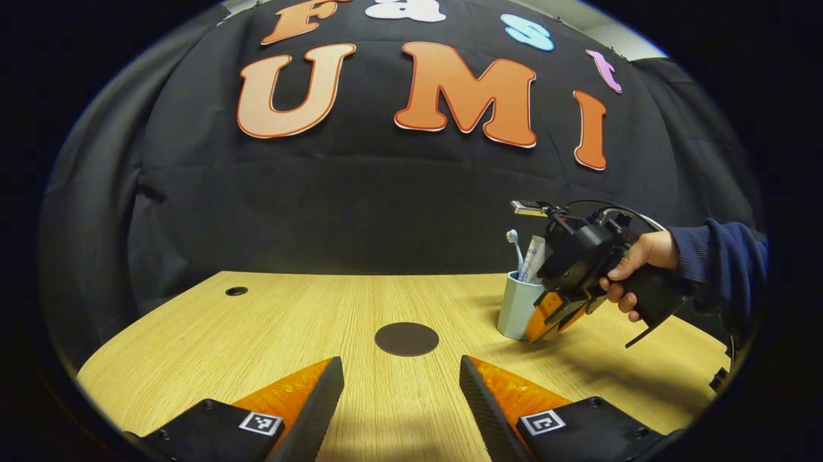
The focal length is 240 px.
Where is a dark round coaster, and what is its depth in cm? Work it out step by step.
Location: (403, 338)
Opposite edges: (375, 339), (438, 339)
Span in pixels = 438 - 375 = 63 px
Physical span ≈ 9.8 cm
Distance = focal length × physical span / span in pixels = 240 × 9.8 / 63 = 37.3 cm
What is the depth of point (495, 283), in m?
0.615
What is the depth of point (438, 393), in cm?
24.3
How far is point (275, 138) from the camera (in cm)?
46.3
